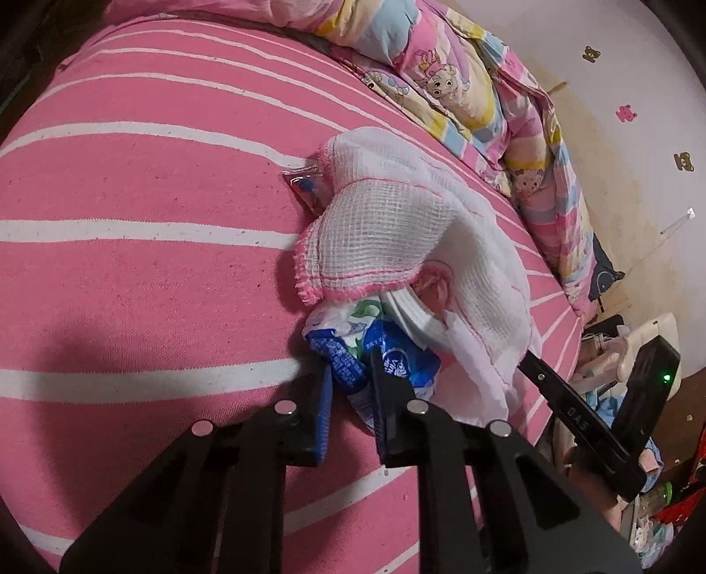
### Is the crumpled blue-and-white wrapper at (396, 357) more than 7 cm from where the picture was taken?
yes

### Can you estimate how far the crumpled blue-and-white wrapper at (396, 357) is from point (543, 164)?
70.7 cm

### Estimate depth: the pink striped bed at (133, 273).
8.3 cm

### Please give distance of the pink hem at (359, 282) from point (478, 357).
6.6 cm

